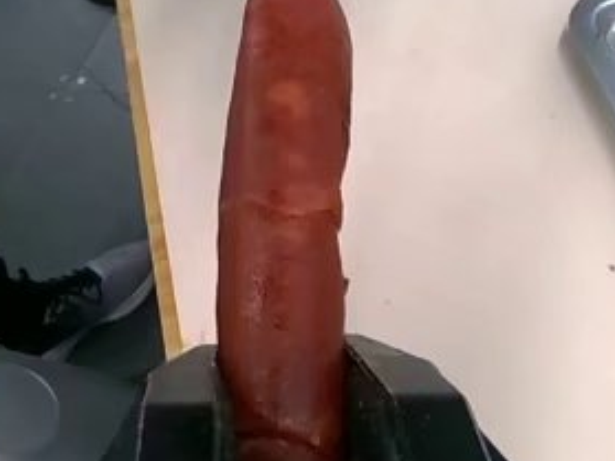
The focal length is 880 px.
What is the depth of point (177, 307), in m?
0.305
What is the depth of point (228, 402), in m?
0.082
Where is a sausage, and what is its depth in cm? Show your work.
Location: (281, 307)
Edge pixels: (220, 355), (343, 353)
Size in the image = √((343 - 220)² + (355 - 353)²) = 123 px
Real size ≈ 1.2 cm
Distance = focal length · real size / size in the image = 880 · 1.2 / 123 = 8.6 cm
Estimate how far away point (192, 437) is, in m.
0.071
